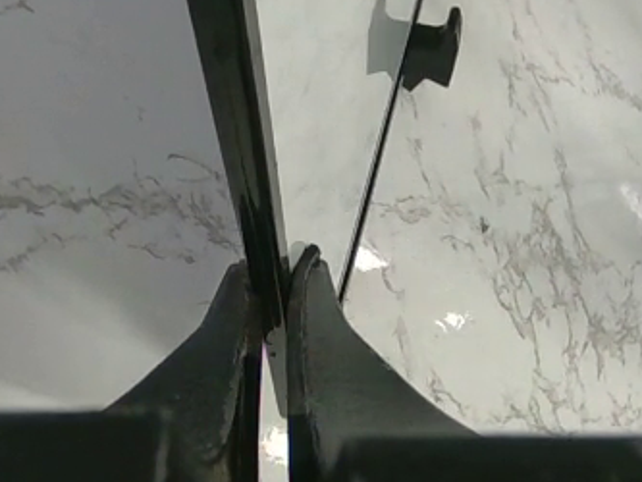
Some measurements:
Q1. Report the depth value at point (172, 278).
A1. 21.0 cm

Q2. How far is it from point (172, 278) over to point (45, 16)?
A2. 7.8 cm

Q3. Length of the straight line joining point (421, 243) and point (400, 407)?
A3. 21.8 cm

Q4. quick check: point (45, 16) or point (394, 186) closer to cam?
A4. Point (45, 16)

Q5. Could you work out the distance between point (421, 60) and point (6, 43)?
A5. 16.4 cm

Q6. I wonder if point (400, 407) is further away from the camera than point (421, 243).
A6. No

